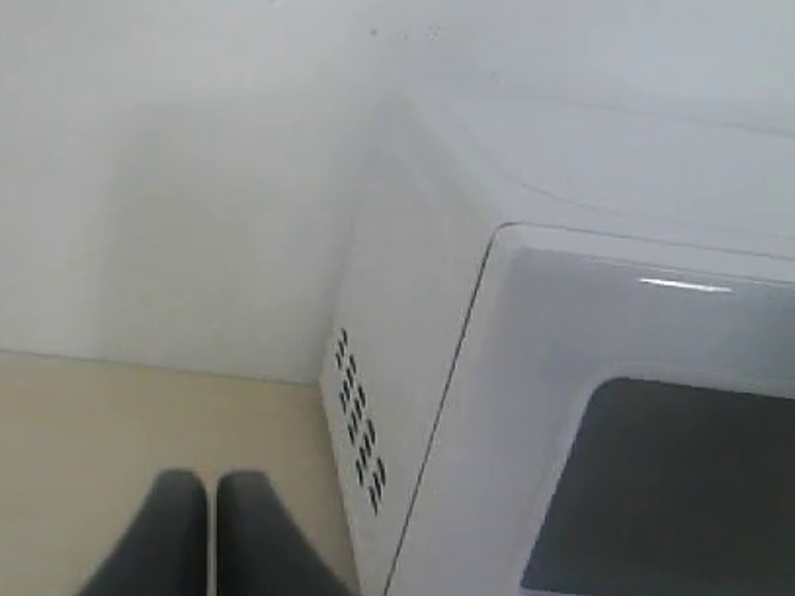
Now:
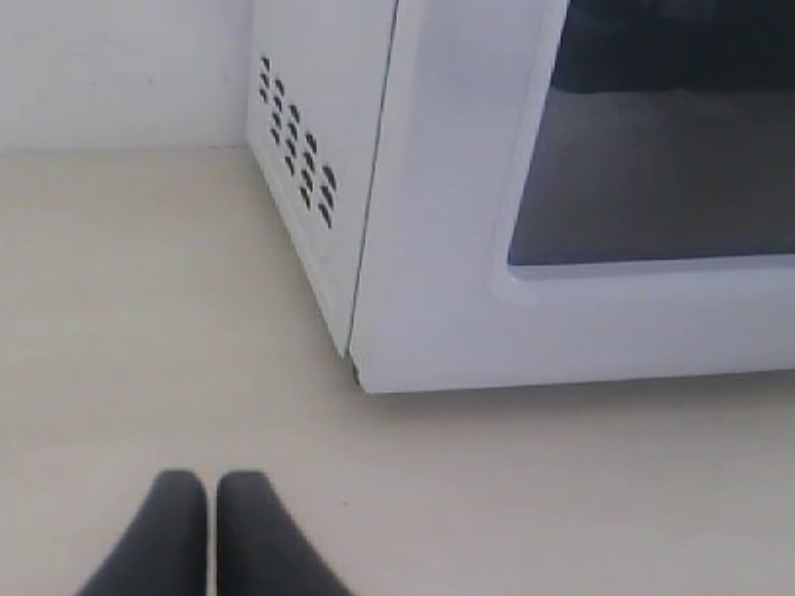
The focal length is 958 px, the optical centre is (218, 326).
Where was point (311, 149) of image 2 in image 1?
[370, 436]
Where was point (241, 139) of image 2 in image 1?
[314, 381]
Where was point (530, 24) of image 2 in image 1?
[555, 415]
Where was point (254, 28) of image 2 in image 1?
[339, 299]
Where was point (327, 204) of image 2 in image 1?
[376, 491]
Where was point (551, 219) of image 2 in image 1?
[562, 558]
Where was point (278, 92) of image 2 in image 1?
[350, 367]
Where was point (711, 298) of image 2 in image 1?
out of view
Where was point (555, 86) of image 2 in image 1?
[573, 461]
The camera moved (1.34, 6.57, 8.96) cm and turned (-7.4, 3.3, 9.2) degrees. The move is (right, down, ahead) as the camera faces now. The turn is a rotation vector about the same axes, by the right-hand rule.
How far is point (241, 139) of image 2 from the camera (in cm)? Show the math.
In image 1: (314, 381)
Lens distortion: small
Without the rotation = (314, 381) rotated by (7.4, -3.3, -9.2) degrees = (256, 246)
Parallax in y = 246 − 139 = 107 px
Pixels from centre = 246 − 326 = -80 px
Depth = (focal length × move down − pixels from centre × move ahead) / parallax = (958 × 6.57 − (-80) × 8.96) / 107 = (6294.06 − (-716.8)) / 107 = 7010.86 / 107 = 65.5 cm
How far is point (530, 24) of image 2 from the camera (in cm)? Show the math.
In image 1: (555, 415)
Lens distortion: small
Without the rotation = (555, 415) rotated by (7.4, -3.3, -9.2) degrees = (494, 241)
Parallax in y = 241 − 24 = 217 px
Pixels from centre = 241 − 326 = -85 px
Depth = (focal length × move down − pixels from centre × move ahead) / parallax = (958 × 6.57 − (-85) × 8.96) / 217 = (6294.06 − (-761.6)) / 217 = 7055.66 / 217 = 32.5 cm
